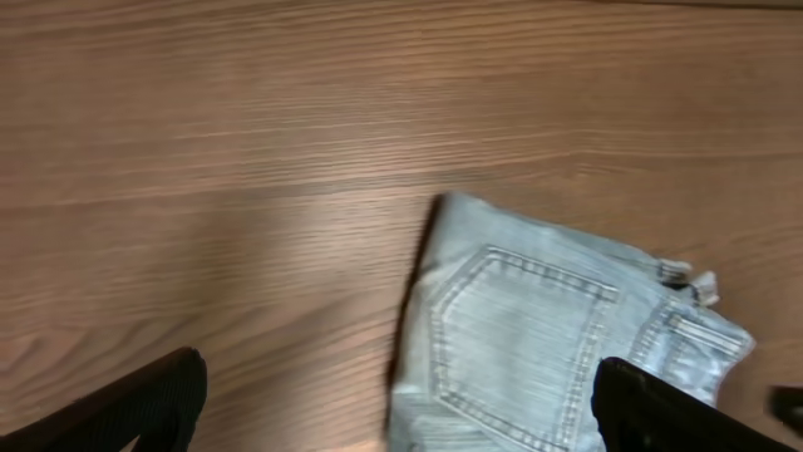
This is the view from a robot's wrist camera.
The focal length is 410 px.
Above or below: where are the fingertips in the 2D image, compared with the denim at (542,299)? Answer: below
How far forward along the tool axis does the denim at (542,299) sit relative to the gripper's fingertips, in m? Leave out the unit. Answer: 0.190
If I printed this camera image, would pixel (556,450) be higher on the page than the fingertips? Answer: no
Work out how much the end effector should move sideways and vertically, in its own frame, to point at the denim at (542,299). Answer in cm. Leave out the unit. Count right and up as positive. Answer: [10.9, -11.8]
